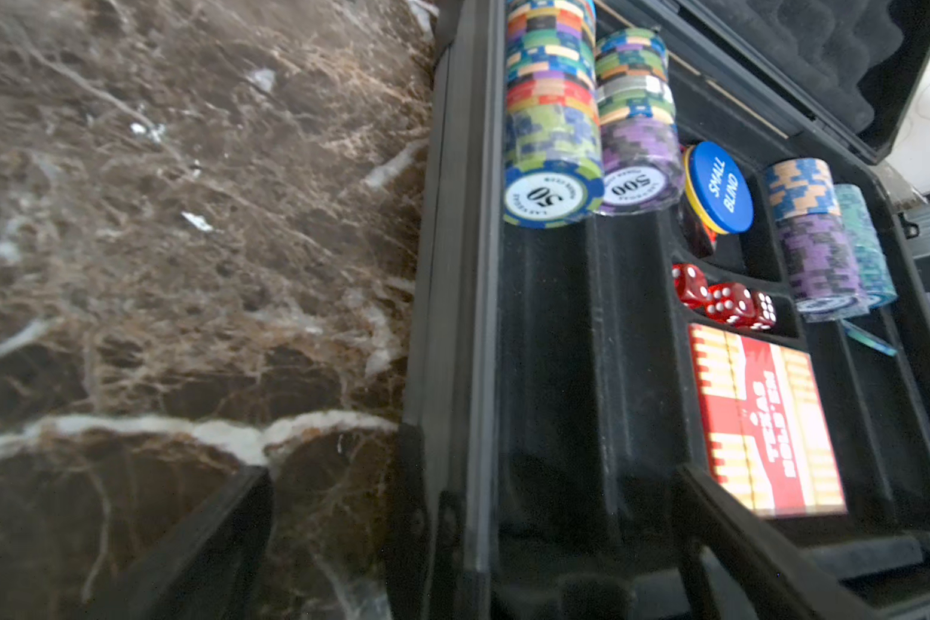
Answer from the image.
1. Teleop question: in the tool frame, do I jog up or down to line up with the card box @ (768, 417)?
down
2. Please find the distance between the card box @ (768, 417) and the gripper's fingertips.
5.7 inches
